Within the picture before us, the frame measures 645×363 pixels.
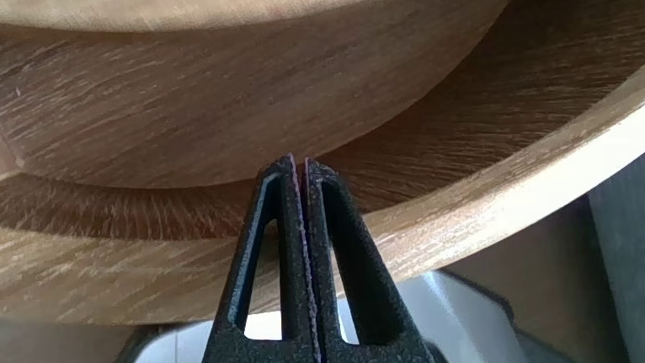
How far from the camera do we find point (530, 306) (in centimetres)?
85.7

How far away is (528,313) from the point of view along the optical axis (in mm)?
857

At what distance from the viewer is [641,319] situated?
0.719m

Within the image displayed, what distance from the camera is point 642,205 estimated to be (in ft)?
2.134

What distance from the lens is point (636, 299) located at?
0.715m

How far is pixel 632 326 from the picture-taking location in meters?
0.743

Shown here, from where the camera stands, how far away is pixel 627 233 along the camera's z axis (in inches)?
27.16
